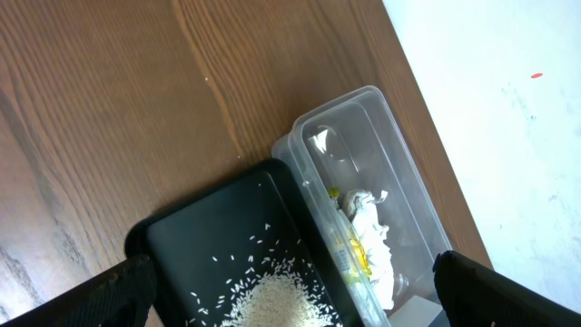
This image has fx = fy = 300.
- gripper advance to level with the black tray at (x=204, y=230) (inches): 8
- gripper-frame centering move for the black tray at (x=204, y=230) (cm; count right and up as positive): -10, -14
